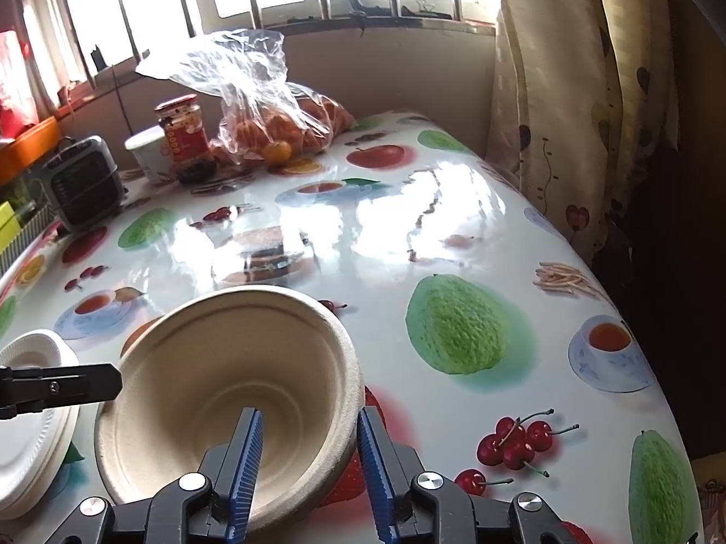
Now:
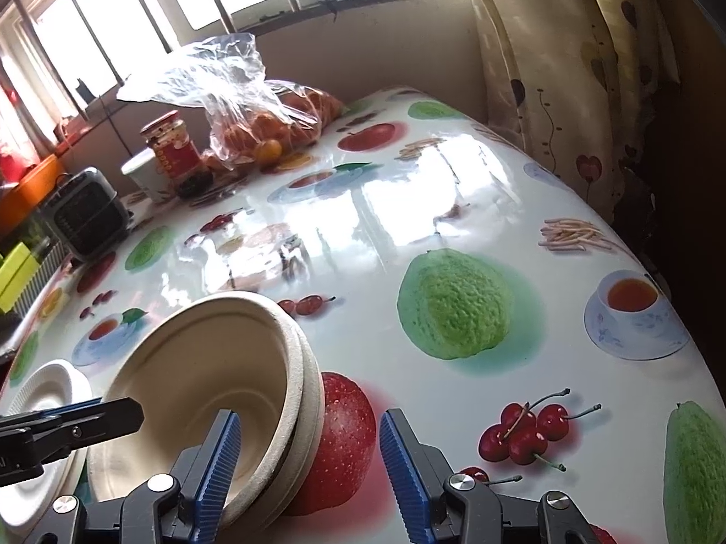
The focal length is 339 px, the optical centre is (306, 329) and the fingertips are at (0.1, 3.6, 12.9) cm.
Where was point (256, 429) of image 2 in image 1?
[279, 423]
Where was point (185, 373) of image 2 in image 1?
[199, 361]
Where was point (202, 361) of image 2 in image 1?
[219, 351]
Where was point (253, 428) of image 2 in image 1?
[276, 421]
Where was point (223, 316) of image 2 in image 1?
[254, 308]
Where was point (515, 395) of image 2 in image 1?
[507, 410]
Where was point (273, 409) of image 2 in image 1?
[294, 404]
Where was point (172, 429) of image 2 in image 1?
[182, 416]
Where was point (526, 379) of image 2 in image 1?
[518, 398]
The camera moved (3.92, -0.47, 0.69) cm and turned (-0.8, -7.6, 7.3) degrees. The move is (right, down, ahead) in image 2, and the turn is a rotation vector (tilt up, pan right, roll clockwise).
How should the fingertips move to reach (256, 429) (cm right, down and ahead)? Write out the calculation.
In image 1: (279, 423)
Lens distortion: small
Without the rotation = (279, 423) rotated by (0.8, 7.6, -7.3) degrees = (336, 418)
Disparity in x = 336 - 256 = 80 px
Pixels from centre = 336 - 306 = 30 px
Depth = (focal length × move right - pixels from centre × move ahead) / disparity = (339 × 3.92 - 30 × 0.69) / 80 = (1328.88 - 20.7) / 80 = 1308.18 / 80 = 16.4 cm
Right of the camera ≈ -2.5 cm
Down from the camera ≈ 5.0 cm
From the fingertips = (right, down, depth) - fingertips = (-2.5, 5.0, 16.4) - (0.1, 3.6, 12.9) = (-2.6, 1.4, 3.5) cm
Between the fingers? no
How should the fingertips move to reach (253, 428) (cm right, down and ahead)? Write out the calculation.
In image 1: (276, 421)
Lens distortion: small
Without the rotation = (276, 421) rotated by (0.8, 7.6, -7.3) degrees = (333, 416)
Disparity in x = 333 - 253 = 80 px
Pixels from centre = 333 - 306 = 27 px
Depth = (focal length × move right - pixels from centre × move ahead) / disparity = (339 × 3.92 - 27 × 0.69) / 80 = (1328.88 - 18.63) / 80 = 1310.25 / 80 = 16.4 cm
Right of the camera ≈ -2.6 cm
Down from the camera ≈ 5.0 cm
From the fingertips = (right, down, depth) - fingertips = (-2.6, 5.0, 16.4) - (0.1, 3.6, 12.9) = (-2.7, 1.4, 3.5) cm
Between the fingers? no
